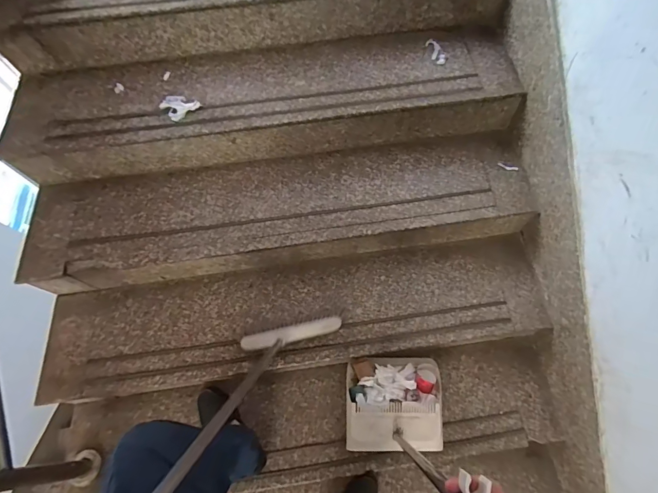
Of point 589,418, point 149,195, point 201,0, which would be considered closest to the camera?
point 589,418

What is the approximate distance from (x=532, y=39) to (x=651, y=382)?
0.902 meters

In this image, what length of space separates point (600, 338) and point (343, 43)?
3.673 feet

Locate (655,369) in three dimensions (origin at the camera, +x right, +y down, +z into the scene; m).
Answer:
(0.671, 0.252, 0.692)

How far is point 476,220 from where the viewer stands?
41.51 inches

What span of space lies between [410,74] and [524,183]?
475 millimetres

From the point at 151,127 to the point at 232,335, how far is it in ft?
2.080

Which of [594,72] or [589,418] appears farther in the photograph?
[589,418]

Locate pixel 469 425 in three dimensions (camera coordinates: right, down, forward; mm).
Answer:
(433, 548, 1094)

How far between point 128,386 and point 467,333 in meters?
0.982

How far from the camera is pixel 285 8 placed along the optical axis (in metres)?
1.100

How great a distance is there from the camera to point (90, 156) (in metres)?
1.145

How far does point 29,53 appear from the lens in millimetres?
1185

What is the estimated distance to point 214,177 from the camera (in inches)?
47.26

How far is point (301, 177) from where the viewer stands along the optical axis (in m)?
1.160

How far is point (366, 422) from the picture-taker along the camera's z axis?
1.010 metres

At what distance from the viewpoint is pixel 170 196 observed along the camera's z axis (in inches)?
46.65

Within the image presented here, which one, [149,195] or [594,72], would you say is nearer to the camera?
[594,72]

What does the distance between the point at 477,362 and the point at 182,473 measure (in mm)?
962

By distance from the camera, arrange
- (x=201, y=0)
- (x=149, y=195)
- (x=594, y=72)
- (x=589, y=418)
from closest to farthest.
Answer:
(x=594, y=72)
(x=589, y=418)
(x=201, y=0)
(x=149, y=195)

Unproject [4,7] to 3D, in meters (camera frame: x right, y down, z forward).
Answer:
(-0.912, -0.681, 1.159)

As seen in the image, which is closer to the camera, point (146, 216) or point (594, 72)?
point (594, 72)

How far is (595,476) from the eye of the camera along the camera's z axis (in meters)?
0.918
